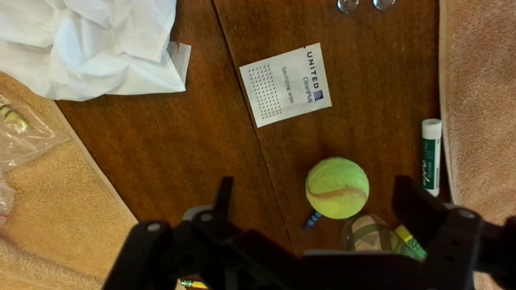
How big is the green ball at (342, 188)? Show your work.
Real span ≈ 6.1 cm
Edges: (305, 188), (369, 188)
Span in the image = 369 - 305 = 64 px
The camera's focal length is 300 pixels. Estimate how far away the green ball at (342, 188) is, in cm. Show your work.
Depth = focal length · real span / span in the image = 300 · 6.1 / 64 = 28.6 cm
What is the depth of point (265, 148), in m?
0.320
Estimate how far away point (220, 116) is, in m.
0.303
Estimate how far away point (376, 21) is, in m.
0.278
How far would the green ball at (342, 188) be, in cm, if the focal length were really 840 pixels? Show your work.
Depth = focal length · real span / span in the image = 840 · 6.1 / 64 = 80.1 cm
